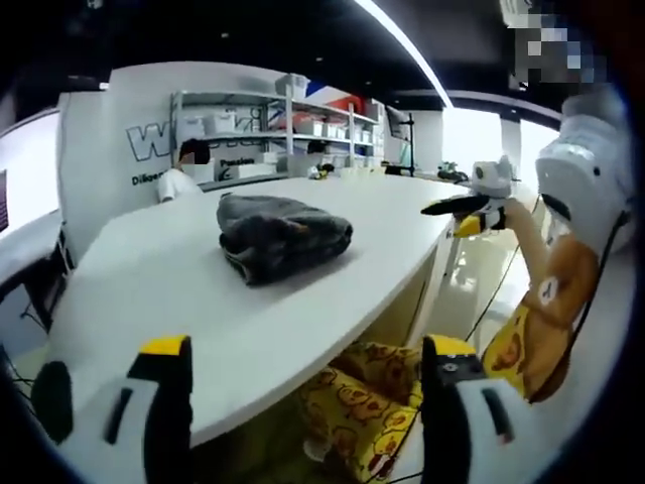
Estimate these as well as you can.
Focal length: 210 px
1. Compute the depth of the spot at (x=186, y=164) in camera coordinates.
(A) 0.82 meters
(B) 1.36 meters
B
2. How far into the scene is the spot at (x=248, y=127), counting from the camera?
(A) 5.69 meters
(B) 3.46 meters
B
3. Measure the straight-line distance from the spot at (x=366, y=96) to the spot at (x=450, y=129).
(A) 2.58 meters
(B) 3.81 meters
A
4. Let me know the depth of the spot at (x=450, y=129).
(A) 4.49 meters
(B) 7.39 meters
A
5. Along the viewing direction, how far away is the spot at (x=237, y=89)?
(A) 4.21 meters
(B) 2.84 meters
B
